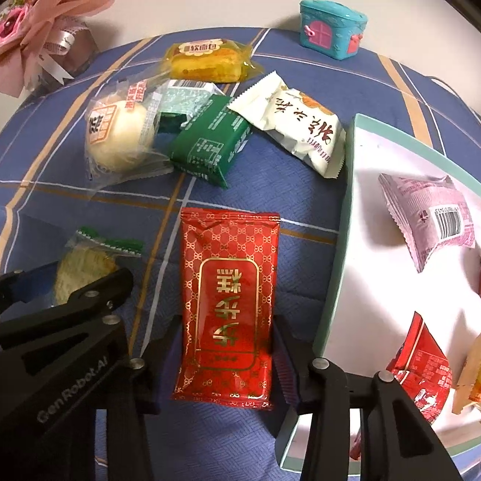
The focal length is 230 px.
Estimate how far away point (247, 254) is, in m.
0.117
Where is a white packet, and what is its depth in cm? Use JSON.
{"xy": [121, 115], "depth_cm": 11.5}
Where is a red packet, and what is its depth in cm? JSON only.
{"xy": [228, 258], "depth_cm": 11.7}
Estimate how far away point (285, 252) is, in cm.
13.1
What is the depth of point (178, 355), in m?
0.097
